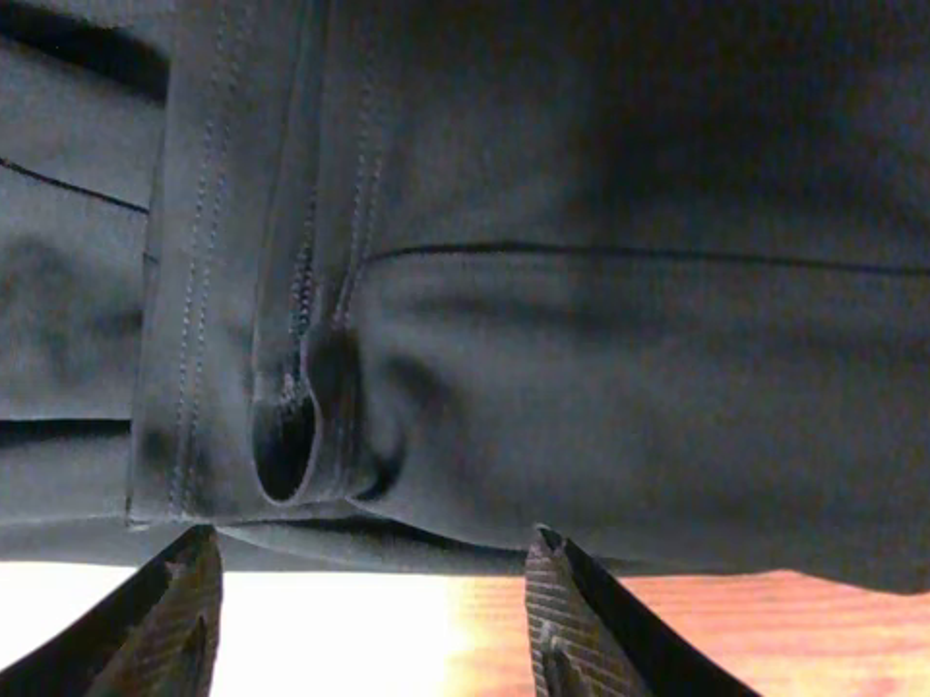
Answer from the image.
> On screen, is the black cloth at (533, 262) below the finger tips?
No.
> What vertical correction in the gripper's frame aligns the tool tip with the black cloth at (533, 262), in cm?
The up/down move of the end effector in its own frame that lines it up with the black cloth at (533, 262) is 3.4 cm up.
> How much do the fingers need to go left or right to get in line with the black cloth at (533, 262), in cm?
Roughly 3.2 cm right for the black cloth at (533, 262).
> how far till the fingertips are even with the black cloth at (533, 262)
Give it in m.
Approximately 0.051 m.
